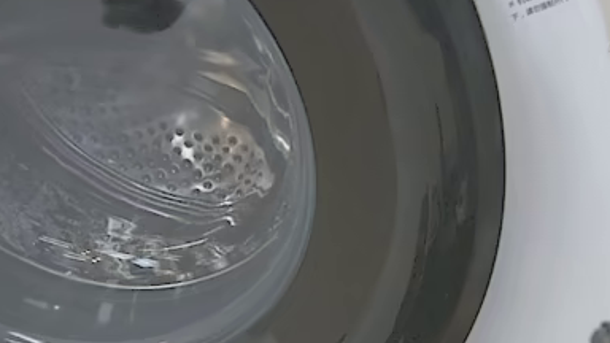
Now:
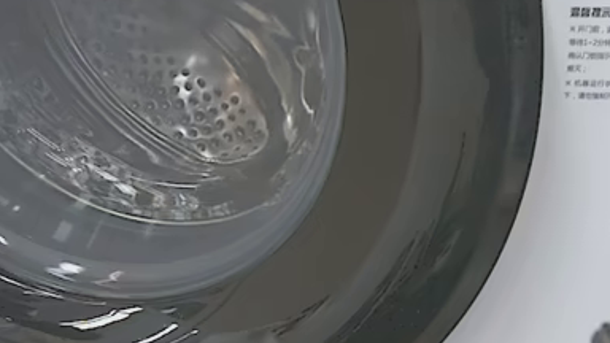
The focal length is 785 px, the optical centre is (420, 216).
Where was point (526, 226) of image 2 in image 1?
[528, 158]
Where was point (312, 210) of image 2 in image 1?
[317, 219]
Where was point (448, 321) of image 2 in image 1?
[484, 277]
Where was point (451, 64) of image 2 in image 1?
[385, 32]
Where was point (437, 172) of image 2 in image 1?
[415, 140]
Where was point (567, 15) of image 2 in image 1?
out of view
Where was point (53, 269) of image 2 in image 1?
out of view
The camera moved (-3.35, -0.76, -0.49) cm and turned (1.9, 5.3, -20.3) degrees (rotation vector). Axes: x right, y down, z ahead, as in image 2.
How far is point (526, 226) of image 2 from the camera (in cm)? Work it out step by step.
Match in image 1: (528, 158)
Lens distortion: small
Corrected for the turn = (528, 158) rotated by (-1.9, -5.3, 20.3) degrees = (465, 212)
Shift in x = 465 − 526 = -61 px
Pixels from centre = 465 − 420 = 45 px
Depth = (focal length × move right − pixels from centre × move ahead) ÷ shift = (785 × (-3.35) − 45 × (-0.49)) ÷ (-61) = (-2629.75 − (-22.05)) ÷ (-61) = -2607.7 ÷ (-61) = 42.7 cm
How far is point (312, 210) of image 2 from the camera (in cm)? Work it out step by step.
Match in image 1: (317, 219)
Lens distortion: small
Corrected for the turn = (317, 219) rotated by (-1.9, -5.3, 20.3) degrees = (244, 195)
Shift in x = 244 − 312 = -68 px
Pixels from centre = 244 − 420 = -176 px
Depth = (focal length × move right − pixels from centre × move ahead) ÷ shift = (785 × (-3.35) − (-176) × (-0.49)) ÷ (-68) = (-2629.75 − 86.24) ÷ (-68) = -2715.99 ÷ (-68) = 39.9 cm
